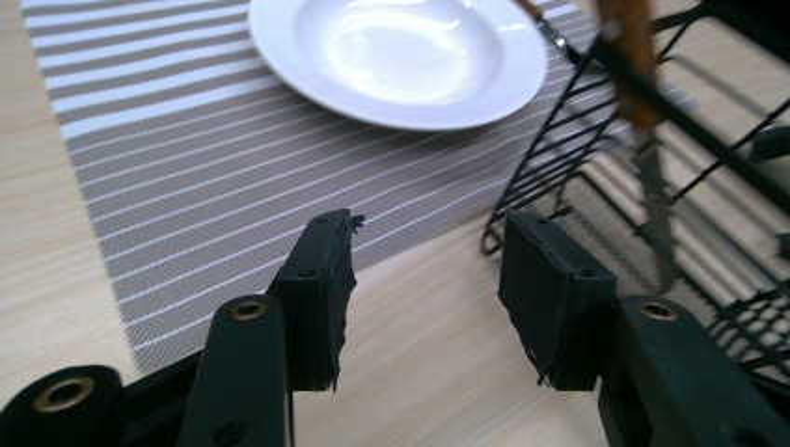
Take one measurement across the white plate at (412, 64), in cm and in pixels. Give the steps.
Real span ≈ 18.7 cm
Opposite edges: (269, 65), (546, 65)
Span in the image = 546 − 269 = 277 px
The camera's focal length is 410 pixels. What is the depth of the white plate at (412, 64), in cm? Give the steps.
Depth = focal length × real span / span in the image = 410 × 18.7 / 277 = 27.7 cm
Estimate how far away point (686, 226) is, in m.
0.269
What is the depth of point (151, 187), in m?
0.224
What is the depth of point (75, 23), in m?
0.286
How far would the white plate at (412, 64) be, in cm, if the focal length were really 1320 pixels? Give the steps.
Depth = focal length × real span / span in the image = 1320 × 18.7 / 277 = 89.1 cm
